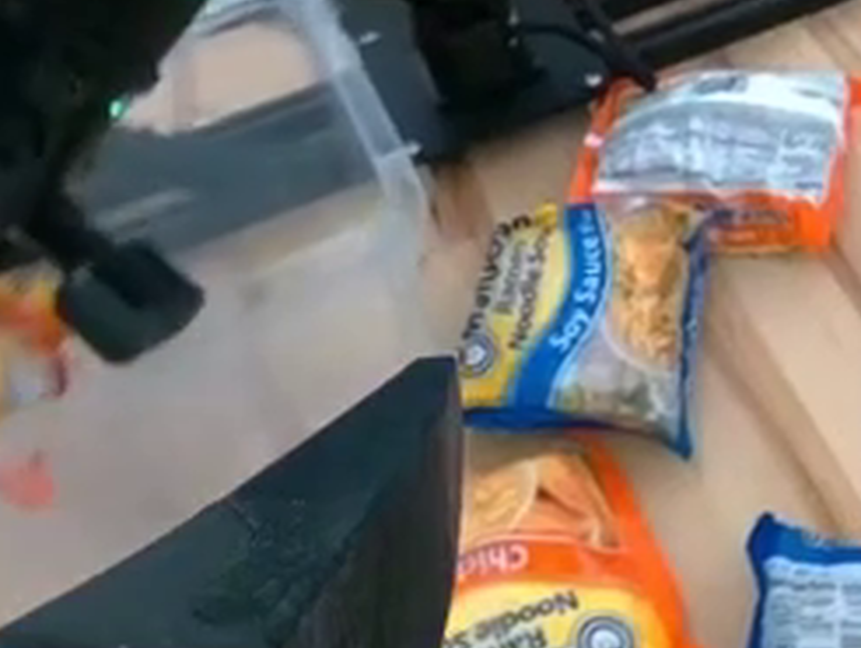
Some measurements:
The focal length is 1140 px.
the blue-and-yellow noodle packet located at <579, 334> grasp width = 4 inches.
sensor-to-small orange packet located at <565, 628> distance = 16 inches.
